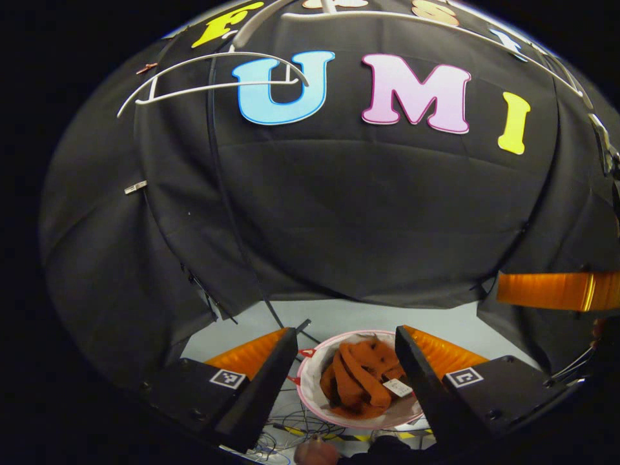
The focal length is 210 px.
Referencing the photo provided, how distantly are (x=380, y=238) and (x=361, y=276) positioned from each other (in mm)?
253

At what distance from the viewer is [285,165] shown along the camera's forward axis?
2.079 ft

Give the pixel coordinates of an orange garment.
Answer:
(361,381)

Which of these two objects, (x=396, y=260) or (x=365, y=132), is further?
(x=396, y=260)

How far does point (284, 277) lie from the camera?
40.10 inches

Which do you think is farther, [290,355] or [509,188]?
[509,188]

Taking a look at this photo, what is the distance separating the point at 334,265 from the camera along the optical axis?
879mm

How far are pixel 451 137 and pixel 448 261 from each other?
54.2cm

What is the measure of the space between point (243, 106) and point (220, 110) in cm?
9.8

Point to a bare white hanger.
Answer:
(216, 81)

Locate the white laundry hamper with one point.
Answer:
(313, 368)

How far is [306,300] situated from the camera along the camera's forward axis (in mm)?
1049

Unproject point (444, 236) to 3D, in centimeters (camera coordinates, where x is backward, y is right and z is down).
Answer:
(-63.5, 48.6, 1.3)

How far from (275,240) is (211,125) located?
590 millimetres

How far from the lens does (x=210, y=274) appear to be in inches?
41.05

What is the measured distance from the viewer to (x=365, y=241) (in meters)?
0.755

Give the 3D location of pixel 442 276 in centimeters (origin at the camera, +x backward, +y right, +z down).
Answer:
(-73.7, 56.4, 21.6)

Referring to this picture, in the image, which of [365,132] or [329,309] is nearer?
[365,132]

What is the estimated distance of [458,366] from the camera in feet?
0.206

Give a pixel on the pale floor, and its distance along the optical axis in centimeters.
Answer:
(352,316), 89.4 centimeters

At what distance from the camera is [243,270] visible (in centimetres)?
109.4
